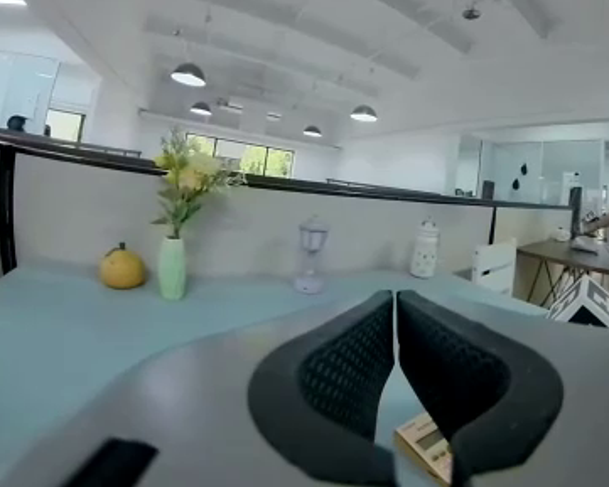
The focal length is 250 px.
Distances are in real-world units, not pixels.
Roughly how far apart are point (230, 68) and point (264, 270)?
19.107 feet

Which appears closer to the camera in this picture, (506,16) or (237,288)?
(237,288)

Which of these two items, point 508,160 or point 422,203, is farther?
point 508,160

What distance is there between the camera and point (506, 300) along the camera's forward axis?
0.59 m

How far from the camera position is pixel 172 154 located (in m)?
0.48

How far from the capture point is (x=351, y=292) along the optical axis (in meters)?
0.68

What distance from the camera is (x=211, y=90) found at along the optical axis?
5.04 meters

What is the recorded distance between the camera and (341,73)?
478.4 cm

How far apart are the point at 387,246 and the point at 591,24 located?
4230mm

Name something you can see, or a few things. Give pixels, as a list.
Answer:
- orange fruit [122,267]
- calculator [425,447]

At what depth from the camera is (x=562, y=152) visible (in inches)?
112.02

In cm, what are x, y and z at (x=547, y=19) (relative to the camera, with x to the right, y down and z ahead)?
(310.3, -289.3, 144.3)

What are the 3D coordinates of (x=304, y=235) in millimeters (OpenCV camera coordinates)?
(-1, -20, 633)

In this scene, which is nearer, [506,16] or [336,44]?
[506,16]

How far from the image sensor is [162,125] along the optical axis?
195.18 inches

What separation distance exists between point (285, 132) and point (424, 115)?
3.02 metres

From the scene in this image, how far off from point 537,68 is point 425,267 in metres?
3.99

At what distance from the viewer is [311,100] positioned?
16.899ft
